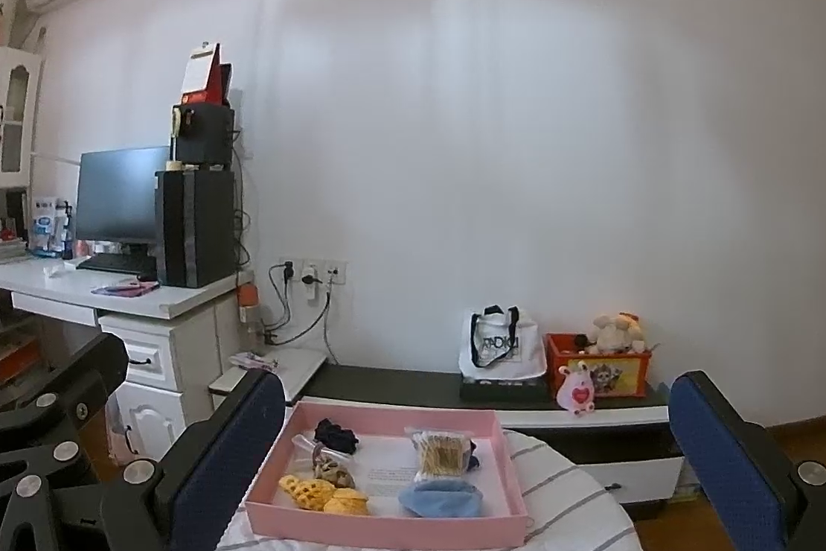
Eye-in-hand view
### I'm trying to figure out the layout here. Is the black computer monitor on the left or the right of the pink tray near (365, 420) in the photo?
Left.

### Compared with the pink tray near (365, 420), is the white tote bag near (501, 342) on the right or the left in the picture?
Right.

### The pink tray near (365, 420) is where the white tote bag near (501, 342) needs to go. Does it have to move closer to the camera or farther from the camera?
Closer.

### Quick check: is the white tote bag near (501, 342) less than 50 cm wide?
Yes.

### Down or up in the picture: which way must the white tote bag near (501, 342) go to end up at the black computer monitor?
Up.

